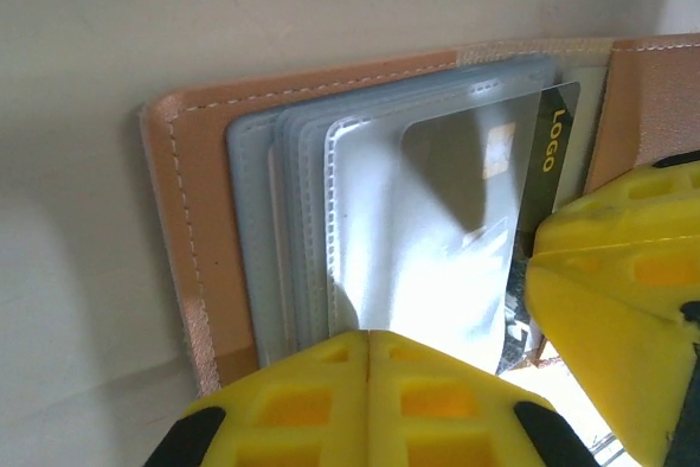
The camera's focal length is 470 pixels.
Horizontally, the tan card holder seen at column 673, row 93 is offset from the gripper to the right.
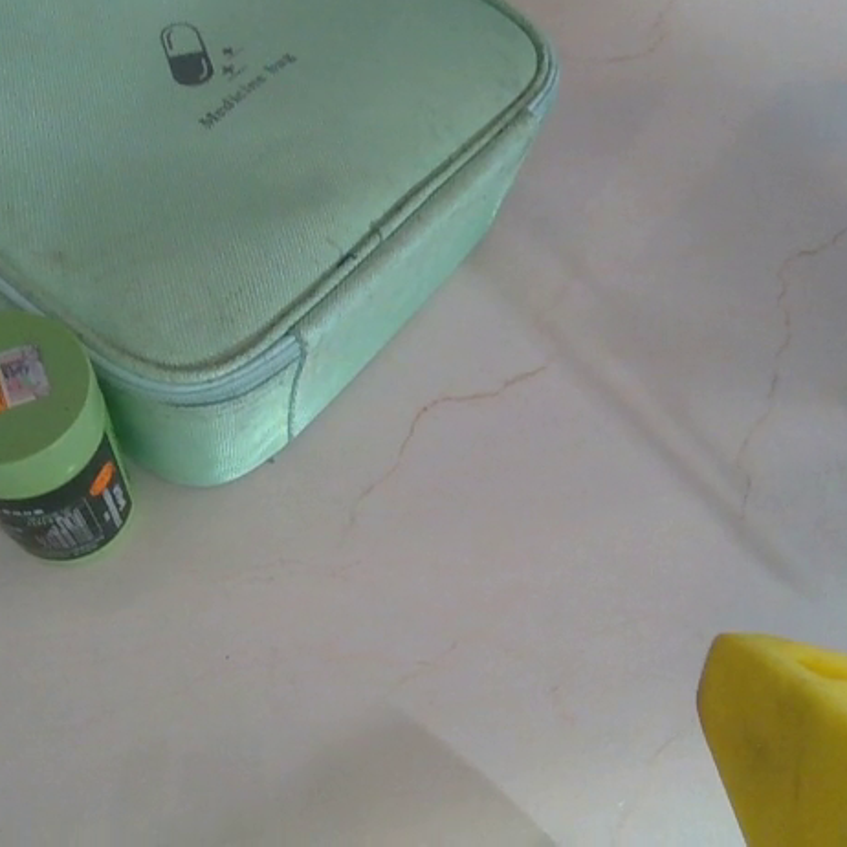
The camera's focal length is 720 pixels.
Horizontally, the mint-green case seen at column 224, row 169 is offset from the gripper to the left.
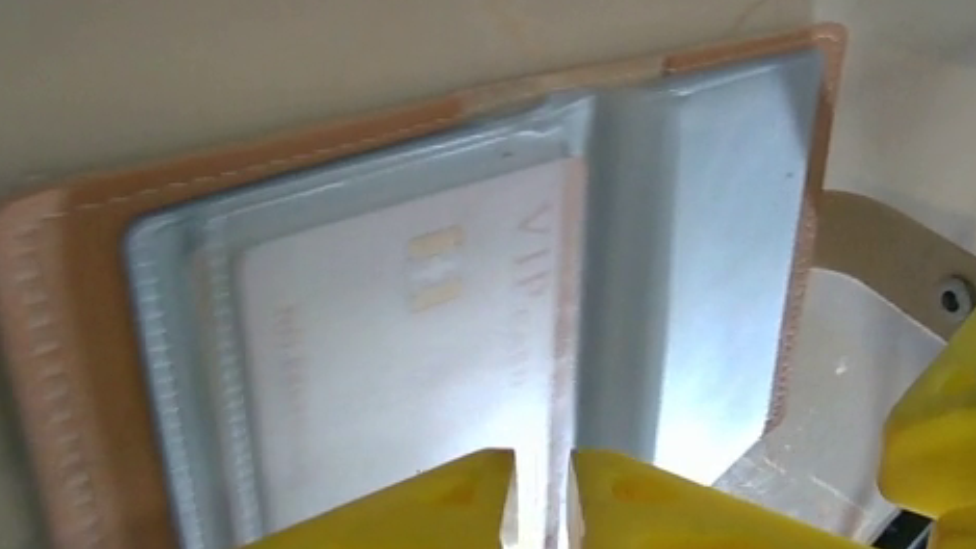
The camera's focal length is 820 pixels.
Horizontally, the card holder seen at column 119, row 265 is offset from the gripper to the left.
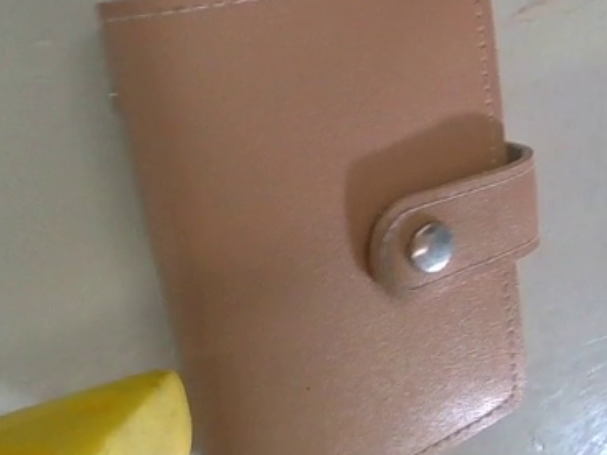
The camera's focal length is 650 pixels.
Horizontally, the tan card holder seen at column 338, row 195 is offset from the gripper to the left.
